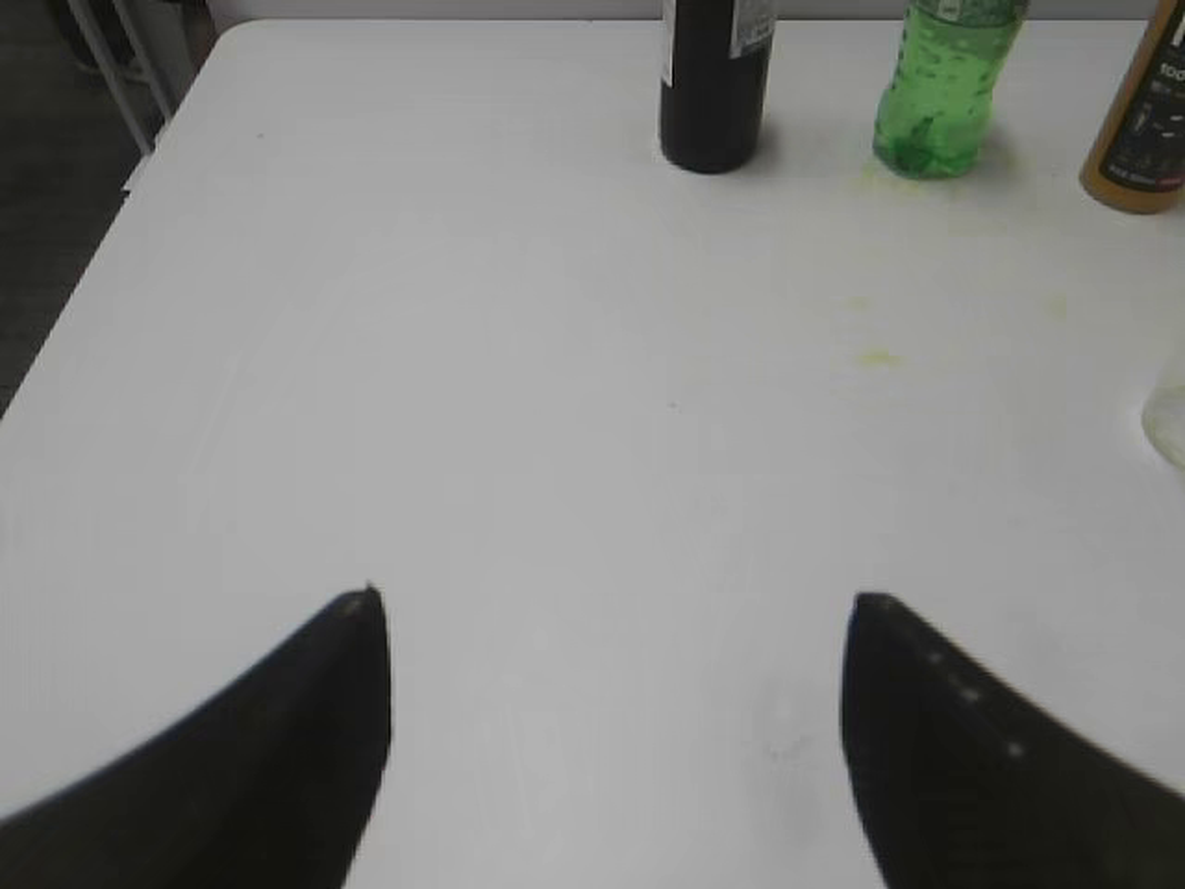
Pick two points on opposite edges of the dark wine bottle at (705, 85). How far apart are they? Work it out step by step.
True size ~ 6.2 cm
Edge pixels: (662, 83), (765, 88)
Size in the image = sqrt((765 - 662)**2 + (88 - 83)**2) = 103 px
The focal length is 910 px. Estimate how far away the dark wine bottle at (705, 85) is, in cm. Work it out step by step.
Depth = focal length * true size / size in the image = 910 * 6.2 / 103 = 54.8 cm
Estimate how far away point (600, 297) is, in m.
0.51
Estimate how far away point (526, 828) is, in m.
0.33
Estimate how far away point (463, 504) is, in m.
0.42
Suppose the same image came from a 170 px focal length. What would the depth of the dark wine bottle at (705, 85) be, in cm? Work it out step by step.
Depth = focal length * true size / size in the image = 170 * 6.2 / 103 = 10.2 cm
